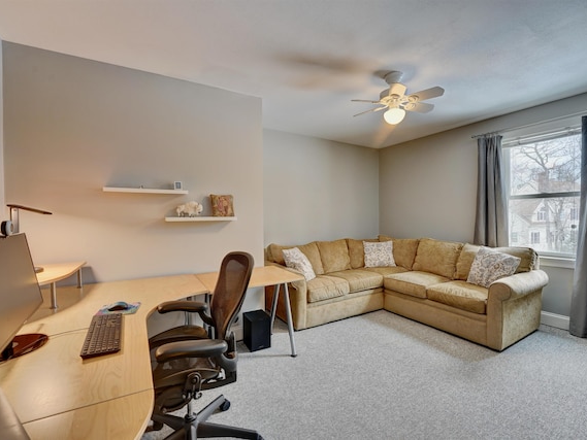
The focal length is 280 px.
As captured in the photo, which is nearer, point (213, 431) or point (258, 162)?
point (213, 431)

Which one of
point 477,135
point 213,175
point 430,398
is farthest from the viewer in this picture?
point 477,135

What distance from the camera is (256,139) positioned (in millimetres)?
3043

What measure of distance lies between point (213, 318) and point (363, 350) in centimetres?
162

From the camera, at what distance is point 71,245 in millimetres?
2270

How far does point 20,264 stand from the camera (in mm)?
1301

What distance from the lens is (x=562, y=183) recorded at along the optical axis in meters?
3.17

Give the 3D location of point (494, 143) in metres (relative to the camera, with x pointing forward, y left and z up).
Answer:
(3.60, -2.59, 0.98)

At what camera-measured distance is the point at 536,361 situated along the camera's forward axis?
2467 millimetres

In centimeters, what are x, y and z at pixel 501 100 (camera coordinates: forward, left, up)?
(310, -232, 133)

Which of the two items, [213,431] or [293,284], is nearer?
[213,431]

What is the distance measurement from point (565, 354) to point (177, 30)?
420 centimetres

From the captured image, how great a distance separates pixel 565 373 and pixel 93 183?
417cm

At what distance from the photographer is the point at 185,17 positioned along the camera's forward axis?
1.79 m

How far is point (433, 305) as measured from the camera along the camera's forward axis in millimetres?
3169

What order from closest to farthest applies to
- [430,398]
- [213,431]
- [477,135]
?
[213,431] → [430,398] → [477,135]

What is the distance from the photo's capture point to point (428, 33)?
1936 mm

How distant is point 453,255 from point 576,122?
6.31ft

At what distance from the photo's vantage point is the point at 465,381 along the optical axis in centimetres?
219

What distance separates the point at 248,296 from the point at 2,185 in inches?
85.2

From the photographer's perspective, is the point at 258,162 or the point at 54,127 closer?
the point at 54,127

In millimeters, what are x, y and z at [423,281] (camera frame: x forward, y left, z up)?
(3433, -1595, -760)

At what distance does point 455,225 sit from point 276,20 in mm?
3672
